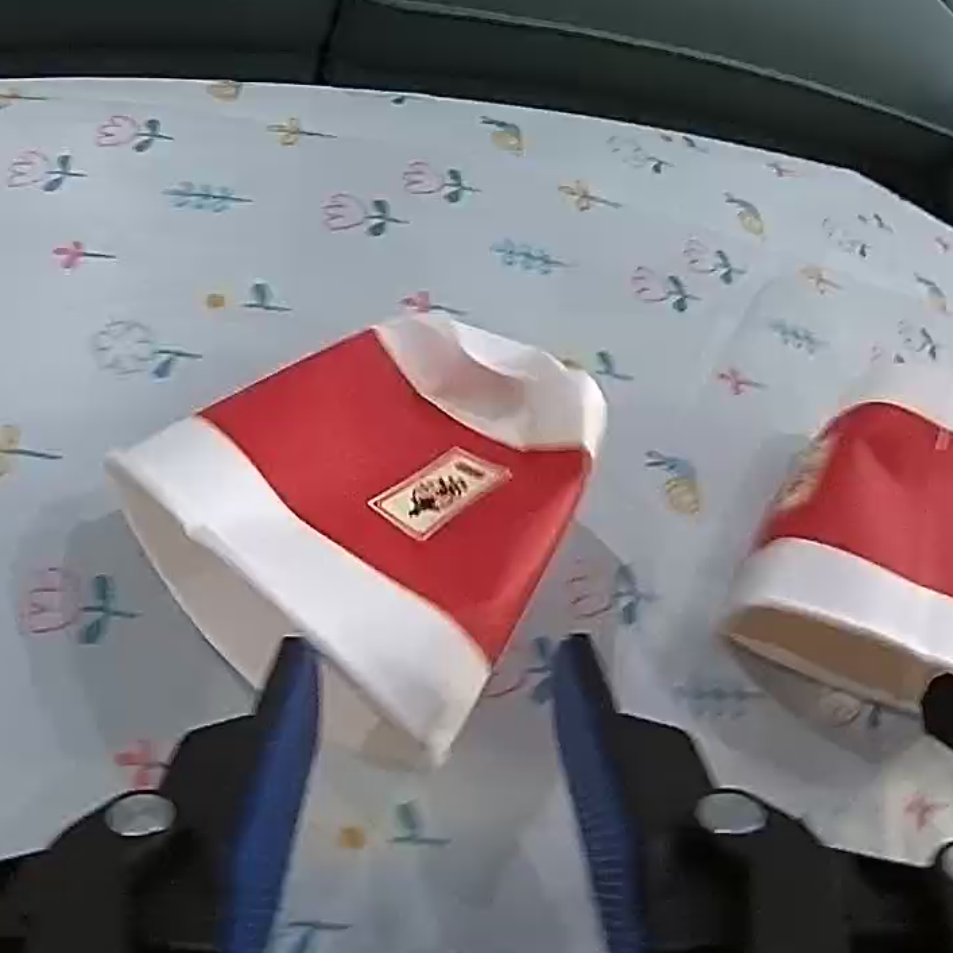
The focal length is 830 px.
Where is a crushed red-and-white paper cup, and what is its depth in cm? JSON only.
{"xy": [379, 498], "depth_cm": 14.8}
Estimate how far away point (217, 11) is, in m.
0.55
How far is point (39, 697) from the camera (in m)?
0.15
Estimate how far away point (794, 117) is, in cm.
71.1
